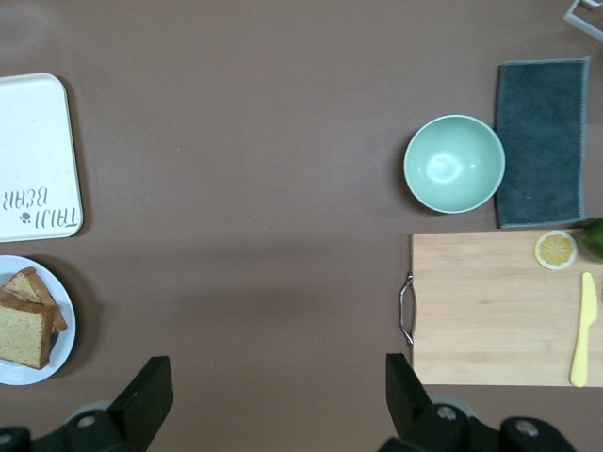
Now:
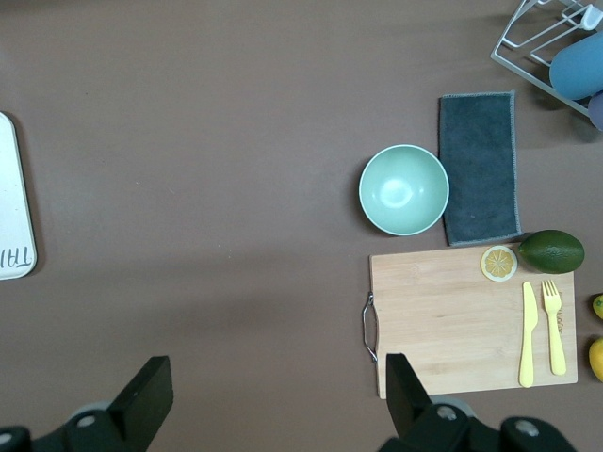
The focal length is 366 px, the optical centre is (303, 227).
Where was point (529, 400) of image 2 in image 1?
[579, 401]
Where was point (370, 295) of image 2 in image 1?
[410, 275]
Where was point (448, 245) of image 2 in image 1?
[498, 227]
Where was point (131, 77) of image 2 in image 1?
[176, 42]
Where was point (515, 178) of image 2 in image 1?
[582, 157]
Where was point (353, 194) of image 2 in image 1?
[398, 167]
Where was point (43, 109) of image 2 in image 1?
[92, 74]
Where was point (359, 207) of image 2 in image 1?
[403, 182]
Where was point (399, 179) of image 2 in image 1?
[449, 153]
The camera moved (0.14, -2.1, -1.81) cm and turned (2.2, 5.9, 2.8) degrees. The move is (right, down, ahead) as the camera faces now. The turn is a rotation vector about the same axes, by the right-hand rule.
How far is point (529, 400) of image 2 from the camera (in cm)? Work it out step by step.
Match in image 1: (579, 401)
Lens distortion: small
Corrected for the turn = (579, 401) rotated by (-2.2, -5.9, -2.8) degrees = (536, 394)
Shift in x = 536 − 529 = 7 px, too small to triangulate
Estimated depth ≈ 59.5 cm
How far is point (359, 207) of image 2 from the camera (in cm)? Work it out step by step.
Match in image 1: (403, 182)
Lens distortion: small
Corrected for the turn = (403, 182) rotated by (-2.2, -5.9, -2.8) degrees = (361, 193)
Shift in y = 193 − 207 = -14 px
Pixels from centre = 193 − 227 = -34 px
Depth = (focal length × move down − pixels from centre × move ahead) / shift = (366 × (-2.1) − (-34) × (-1.81)) / (-14) = (-768.6 − 61.54) / (-14) = -830.14 / (-14) = 59.3 cm
